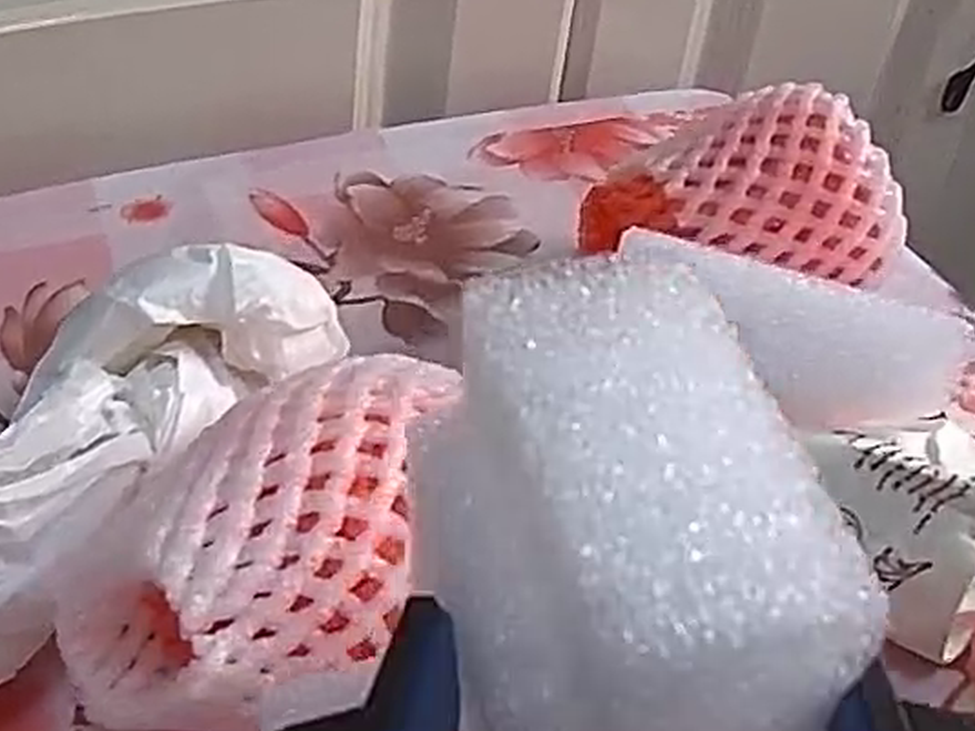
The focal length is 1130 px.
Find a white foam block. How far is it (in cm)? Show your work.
Pixel: (653, 582)
Endpoints: (457, 622), (881, 625)
Apparent span = sqrt((881 - 457)^2 + (625 - 622)^2) = 424 px
Real span: about 4.2 cm
Distance = focal length * real span / apparent span = 1130 * 4.2 / 424 = 11.2 cm
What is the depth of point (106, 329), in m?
0.235
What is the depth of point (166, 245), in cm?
35.1
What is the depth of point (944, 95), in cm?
63.8
